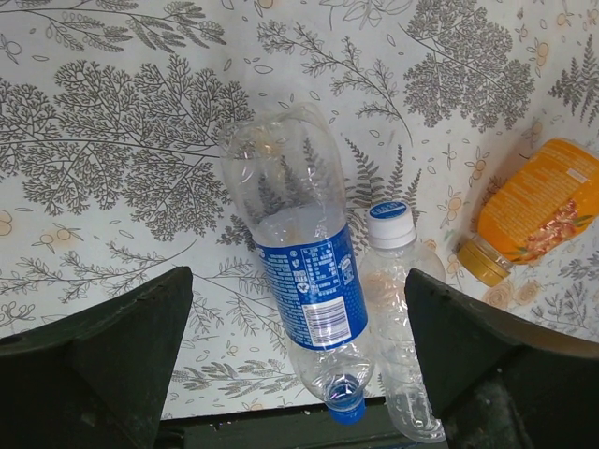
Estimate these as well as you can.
Operator: If the white cap at x=389, y=220 were packed so it is in the same image column as the orange bottle at x=547, y=203, would that mean pushing it right?
Robot: yes
Operator: An arm moving in from the image's right side grabs the first object it reaches horizontally. Which is it, the blue-labelled bottle at x=282, y=163 or the white cap at x=389, y=220?
Robot: the white cap
Operator: To bring the orange bottle at x=547, y=203 into the middle of the view after focusing on the blue-labelled bottle at x=282, y=163, should I tell the operator to pan right or left?
Robot: right
Operator: Suppose the picture is drawn on a screen starting at its top row. Which shows up first, the blue-labelled bottle at x=282, y=163 or the blue cap at x=352, y=415?
Robot: the blue-labelled bottle
